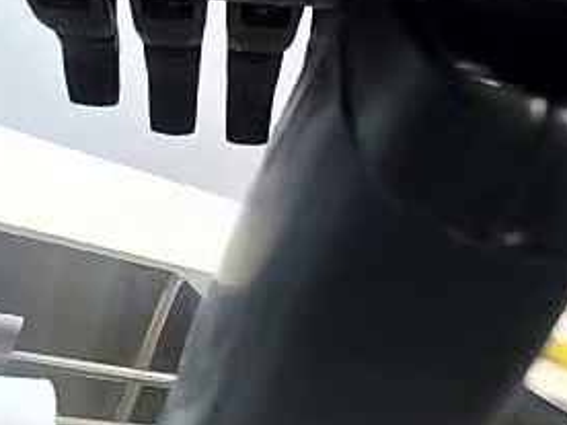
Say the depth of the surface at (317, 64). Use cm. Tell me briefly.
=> The camera sees the surface at (317, 64) at a depth of 6.2 cm.
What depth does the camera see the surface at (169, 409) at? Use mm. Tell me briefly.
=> Measured from the camera, the surface at (169, 409) is 84 mm away.
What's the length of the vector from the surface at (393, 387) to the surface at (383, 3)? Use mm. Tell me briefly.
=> Between the surface at (393, 387) and the surface at (383, 3), the distance is 37 mm.
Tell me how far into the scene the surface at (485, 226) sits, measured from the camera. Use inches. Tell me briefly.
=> The camera is separated from the surface at (485, 226) by 2.1 in.
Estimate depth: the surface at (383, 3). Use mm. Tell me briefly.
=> From the lens, the surface at (383, 3) is about 54 mm away.
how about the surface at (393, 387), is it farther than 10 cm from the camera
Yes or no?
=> no
